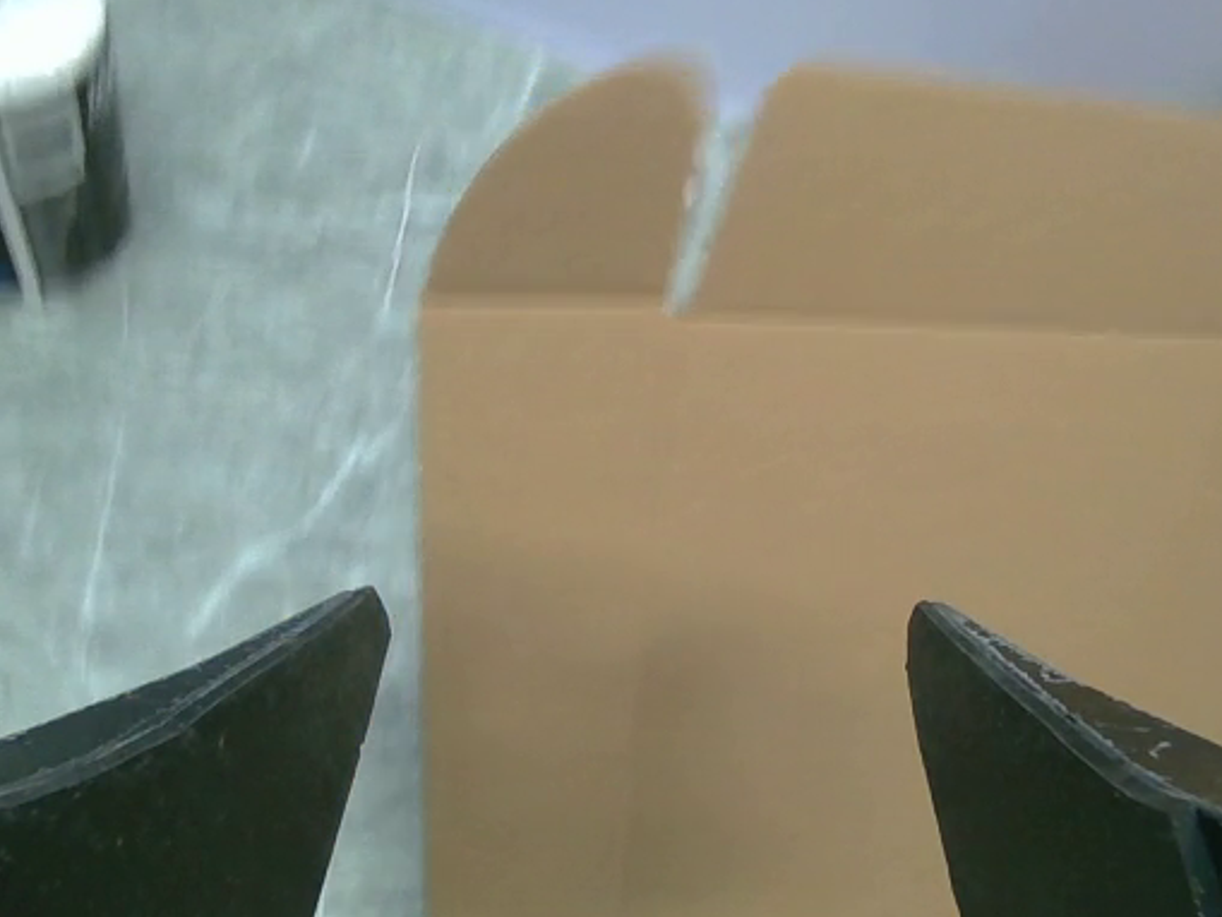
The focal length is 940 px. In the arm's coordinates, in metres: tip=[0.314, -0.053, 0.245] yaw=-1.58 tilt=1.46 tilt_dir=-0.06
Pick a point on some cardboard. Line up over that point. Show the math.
Cardboard: at (966, 373)
Where the gripper would land: (464, 796)
Gap right in the image ≈ 0.095 m
Gap up in the image ≈ 0.096 m
Image right, in the arm's axes = (cos(yaw), sin(yaw)) = (cos(-1.58), sin(-1.58)) = (-0.009, -1.000)
Image up, in the arm's axes = (-sin(yaw), cos(yaw)) = (1.000, -0.009)
Move = gap right * image right + gap up * image up = 0.095 * (-0.009, -1.000) + 0.096 * (1.000, -0.009) = (0.095, -0.096) m
Target = tip + move = (0.314, -0.053) + (0.095, -0.096) = (0.409, -0.149) m
Length of the move = sqrt(0.095^2 + (-0.096)^2) = 0.135 m
Lined up before moving (within 0.02 m)? 0.135 >= 0.02, so no
